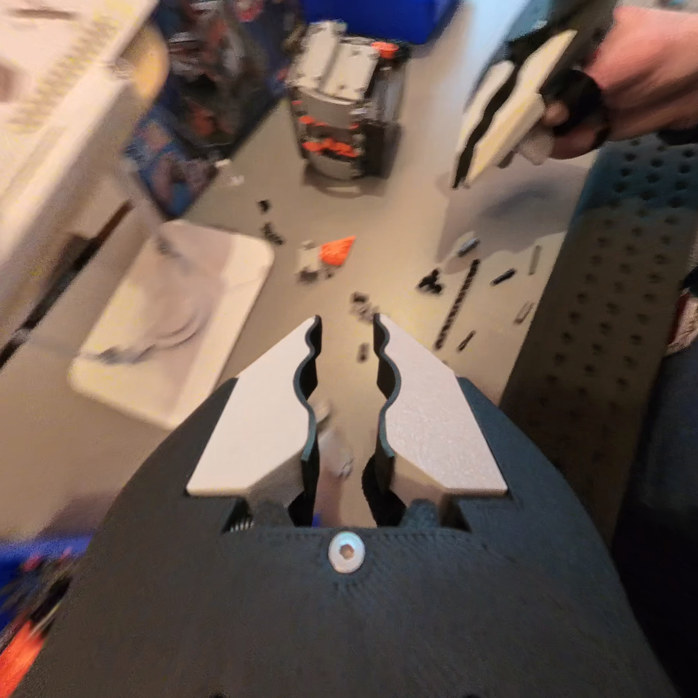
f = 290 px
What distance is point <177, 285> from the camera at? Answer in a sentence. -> Point <177, 285> sits about 32.8 cm away.
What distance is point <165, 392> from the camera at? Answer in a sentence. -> Point <165, 392> sits about 30.1 cm away.
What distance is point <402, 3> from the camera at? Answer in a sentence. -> Point <402, 3> sits about 38.0 cm away.
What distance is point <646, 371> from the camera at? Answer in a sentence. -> Point <646, 371> sits about 23.7 cm away.
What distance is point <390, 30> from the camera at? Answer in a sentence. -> Point <390, 30> sits about 41.4 cm away.
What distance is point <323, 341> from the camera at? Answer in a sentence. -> Point <323, 341> sits about 30.1 cm away.
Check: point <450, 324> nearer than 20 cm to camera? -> no
